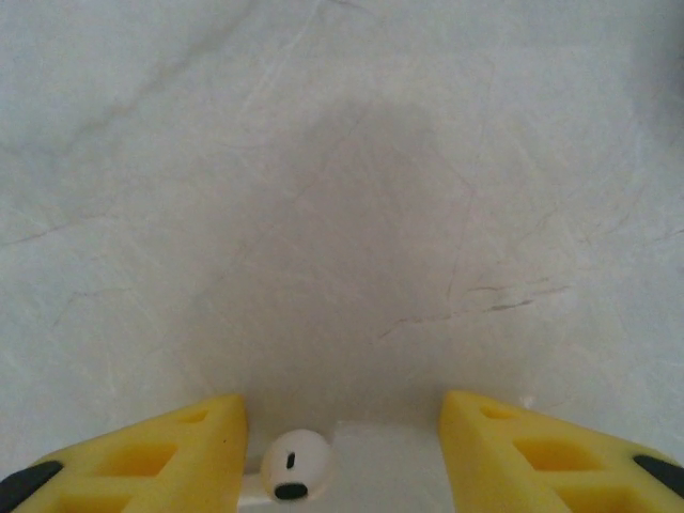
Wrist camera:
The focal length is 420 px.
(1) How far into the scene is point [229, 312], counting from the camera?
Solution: Its depth is about 8.8 cm.
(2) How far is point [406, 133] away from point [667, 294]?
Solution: roughly 6.3 cm
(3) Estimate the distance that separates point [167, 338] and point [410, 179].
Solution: About 6.1 cm, straight-line.
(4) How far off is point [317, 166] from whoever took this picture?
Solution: It's about 8.1 cm away.
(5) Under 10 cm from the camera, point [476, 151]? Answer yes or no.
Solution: yes
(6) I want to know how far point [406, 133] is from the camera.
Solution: Approximately 7.9 cm.
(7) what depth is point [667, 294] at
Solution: Its depth is about 8.5 cm.
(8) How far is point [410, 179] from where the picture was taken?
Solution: Around 8.1 cm.
